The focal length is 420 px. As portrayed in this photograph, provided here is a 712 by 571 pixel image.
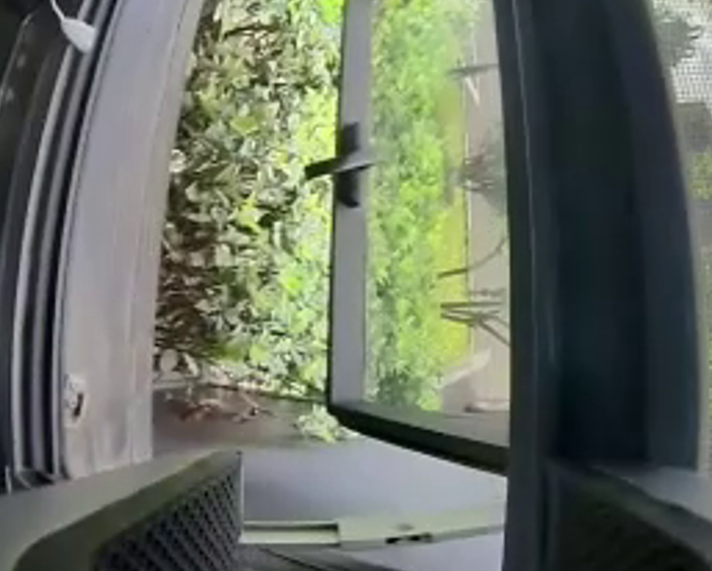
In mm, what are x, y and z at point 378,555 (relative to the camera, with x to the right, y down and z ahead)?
(11, 159, 228)

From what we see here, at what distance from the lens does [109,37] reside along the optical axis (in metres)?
0.265

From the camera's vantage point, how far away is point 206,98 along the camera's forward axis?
1.679 feet

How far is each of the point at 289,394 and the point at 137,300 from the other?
35.3 cm

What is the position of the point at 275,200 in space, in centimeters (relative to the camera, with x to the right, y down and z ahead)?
(-12.2, -12.6, 62.2)

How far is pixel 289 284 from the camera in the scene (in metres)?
0.626

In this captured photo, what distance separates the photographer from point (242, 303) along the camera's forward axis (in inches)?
22.58

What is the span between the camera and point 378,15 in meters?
0.584

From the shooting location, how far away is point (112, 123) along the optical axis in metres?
0.289

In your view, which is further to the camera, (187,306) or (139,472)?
(187,306)

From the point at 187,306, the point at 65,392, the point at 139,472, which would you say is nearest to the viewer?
the point at 139,472

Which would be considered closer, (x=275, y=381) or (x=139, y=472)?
(x=139, y=472)

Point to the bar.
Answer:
(549, 156)

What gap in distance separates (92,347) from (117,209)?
0.108 metres

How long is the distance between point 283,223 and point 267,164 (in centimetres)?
9.1

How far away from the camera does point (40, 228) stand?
24.4 cm

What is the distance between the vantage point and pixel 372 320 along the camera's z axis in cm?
53.7

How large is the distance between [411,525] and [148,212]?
320 mm
